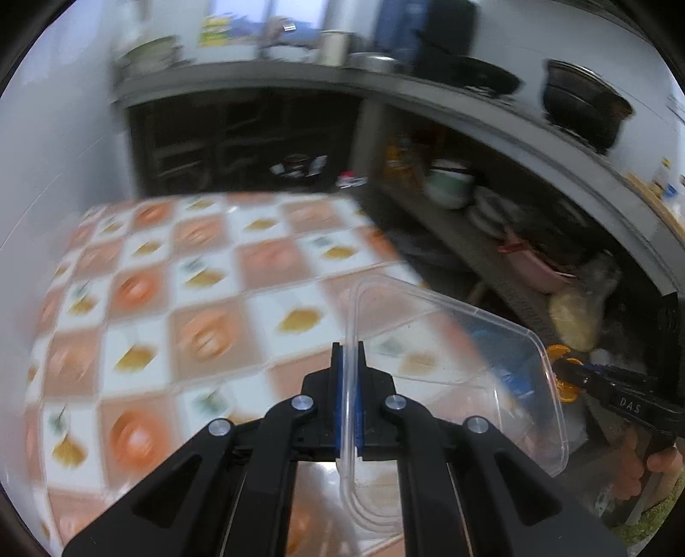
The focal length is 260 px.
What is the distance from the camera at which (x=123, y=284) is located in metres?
0.270

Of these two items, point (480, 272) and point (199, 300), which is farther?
point (480, 272)

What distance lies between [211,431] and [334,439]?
37mm

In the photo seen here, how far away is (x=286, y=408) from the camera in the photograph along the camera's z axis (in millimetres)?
77

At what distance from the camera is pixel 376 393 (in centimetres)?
8.9

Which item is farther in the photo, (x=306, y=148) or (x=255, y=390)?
(x=306, y=148)

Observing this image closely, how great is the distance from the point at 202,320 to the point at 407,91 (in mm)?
816

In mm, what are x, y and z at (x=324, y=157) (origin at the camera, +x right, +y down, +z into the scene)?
(-91, -666, 1218)

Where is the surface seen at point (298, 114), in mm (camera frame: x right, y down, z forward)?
(-223, -886, 1116)

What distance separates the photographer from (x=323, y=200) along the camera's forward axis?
1.613 ft

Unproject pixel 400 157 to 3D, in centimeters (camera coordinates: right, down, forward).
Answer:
(23.1, -51.8, 93.1)

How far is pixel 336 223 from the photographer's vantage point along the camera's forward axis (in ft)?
1.448

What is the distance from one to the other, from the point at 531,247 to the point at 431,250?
2.044ft

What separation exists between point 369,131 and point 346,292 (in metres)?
0.847

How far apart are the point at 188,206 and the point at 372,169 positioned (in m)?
0.777

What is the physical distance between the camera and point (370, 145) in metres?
0.924

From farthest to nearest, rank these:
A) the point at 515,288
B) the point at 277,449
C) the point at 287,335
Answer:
the point at 515,288, the point at 287,335, the point at 277,449

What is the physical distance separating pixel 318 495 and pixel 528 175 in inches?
44.88

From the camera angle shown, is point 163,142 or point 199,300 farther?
point 163,142

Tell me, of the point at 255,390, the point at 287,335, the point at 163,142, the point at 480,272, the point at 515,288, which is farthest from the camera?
the point at 163,142

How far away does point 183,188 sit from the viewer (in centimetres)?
123.4

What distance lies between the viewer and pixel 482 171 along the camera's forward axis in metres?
0.998

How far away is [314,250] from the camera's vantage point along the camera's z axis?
38.1 cm
